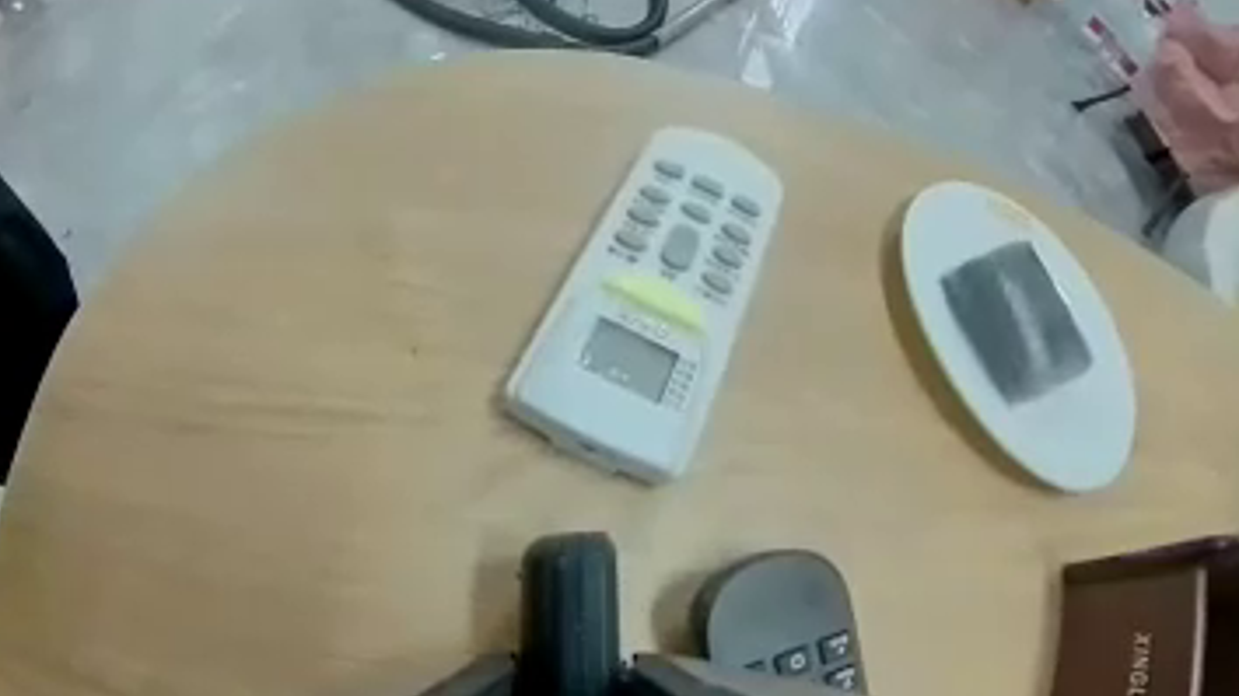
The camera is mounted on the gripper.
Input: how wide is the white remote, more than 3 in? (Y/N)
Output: N.
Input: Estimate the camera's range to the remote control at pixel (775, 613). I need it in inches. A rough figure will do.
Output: Looks like 5 in.
